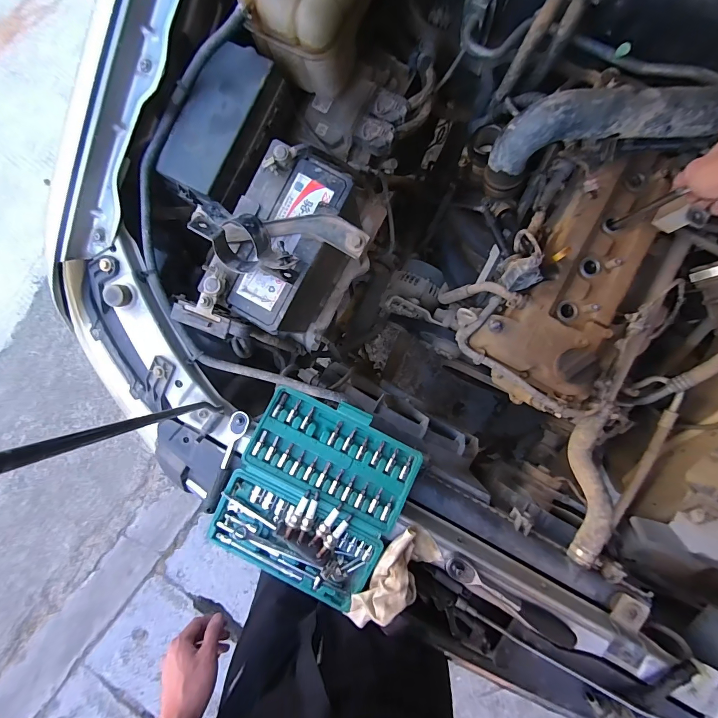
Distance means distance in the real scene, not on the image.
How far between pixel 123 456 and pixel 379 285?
1324 millimetres

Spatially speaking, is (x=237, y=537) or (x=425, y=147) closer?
(x=237, y=537)

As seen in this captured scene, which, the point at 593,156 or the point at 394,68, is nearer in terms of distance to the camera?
the point at 593,156

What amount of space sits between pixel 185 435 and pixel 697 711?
83.9cm

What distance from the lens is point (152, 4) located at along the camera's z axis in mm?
457

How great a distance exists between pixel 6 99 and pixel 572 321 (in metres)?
2.325

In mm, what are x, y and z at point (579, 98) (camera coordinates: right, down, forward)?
(282, -332, 462)

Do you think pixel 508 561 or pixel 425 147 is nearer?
pixel 508 561

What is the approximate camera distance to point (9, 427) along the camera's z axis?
1.616 meters

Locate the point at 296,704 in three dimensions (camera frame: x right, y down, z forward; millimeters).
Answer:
(-76, 419, 439)

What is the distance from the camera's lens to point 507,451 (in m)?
1.172

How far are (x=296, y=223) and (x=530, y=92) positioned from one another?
49.9 cm

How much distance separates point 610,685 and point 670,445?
1.735ft

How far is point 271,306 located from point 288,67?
0.375m

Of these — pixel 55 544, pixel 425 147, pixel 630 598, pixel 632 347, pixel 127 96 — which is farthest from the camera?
pixel 55 544

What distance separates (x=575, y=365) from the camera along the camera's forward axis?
54.2 cm

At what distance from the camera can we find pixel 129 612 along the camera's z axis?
5.012 feet

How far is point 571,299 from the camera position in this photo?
59.8 cm

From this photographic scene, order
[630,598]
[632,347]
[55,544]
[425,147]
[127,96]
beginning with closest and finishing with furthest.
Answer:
[127,96]
[630,598]
[632,347]
[425,147]
[55,544]

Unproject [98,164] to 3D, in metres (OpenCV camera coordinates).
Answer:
(-0.356, -0.265, 0.494)

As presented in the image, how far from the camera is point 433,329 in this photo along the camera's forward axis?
31.84 inches

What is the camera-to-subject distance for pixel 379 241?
3.075ft

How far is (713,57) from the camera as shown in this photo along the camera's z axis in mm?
545
